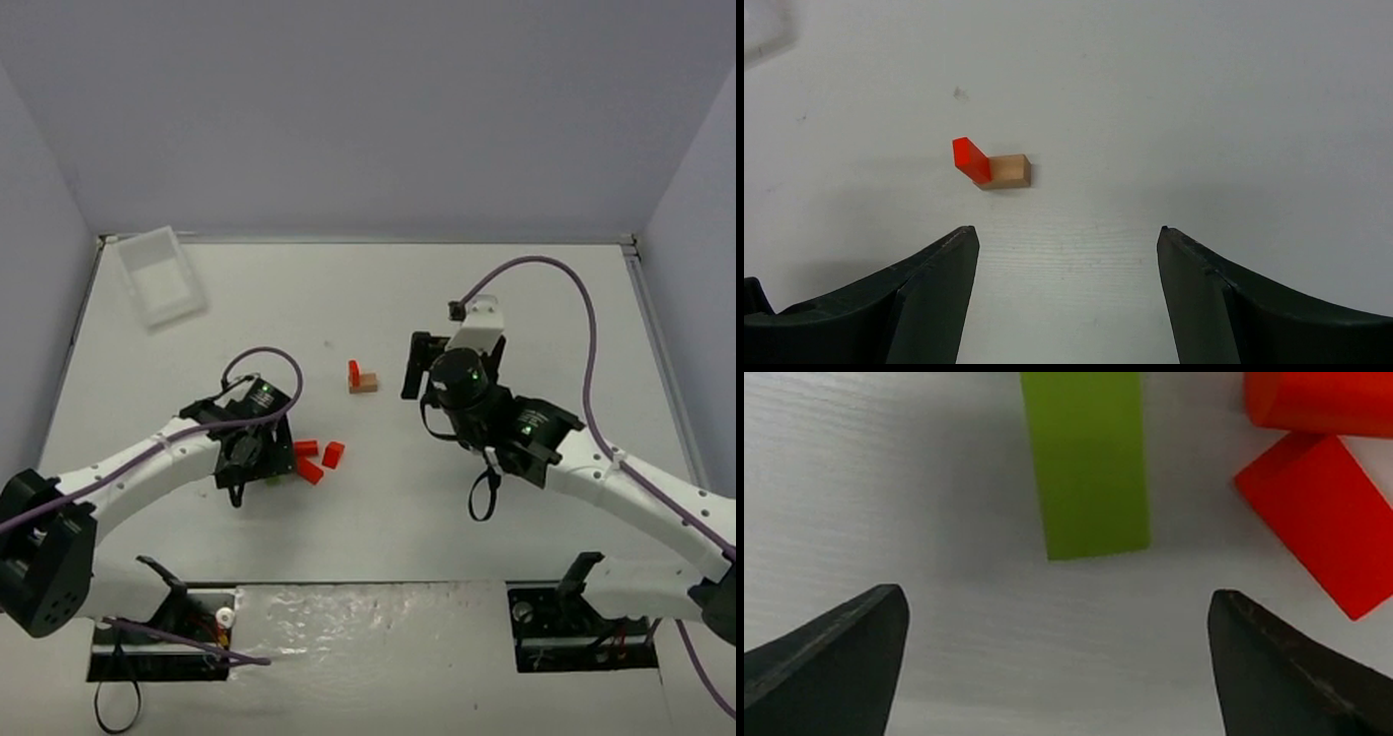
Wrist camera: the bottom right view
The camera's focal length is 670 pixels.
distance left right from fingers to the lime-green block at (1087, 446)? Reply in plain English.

7 millimetres to the right, roughly.

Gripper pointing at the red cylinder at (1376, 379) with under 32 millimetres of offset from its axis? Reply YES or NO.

NO

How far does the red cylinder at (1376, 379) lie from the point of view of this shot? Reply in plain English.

135 millimetres.

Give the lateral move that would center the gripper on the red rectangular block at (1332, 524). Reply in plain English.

Looks like 66 millimetres to the right.

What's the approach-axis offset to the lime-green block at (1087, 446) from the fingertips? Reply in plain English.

Estimated 27 millimetres.

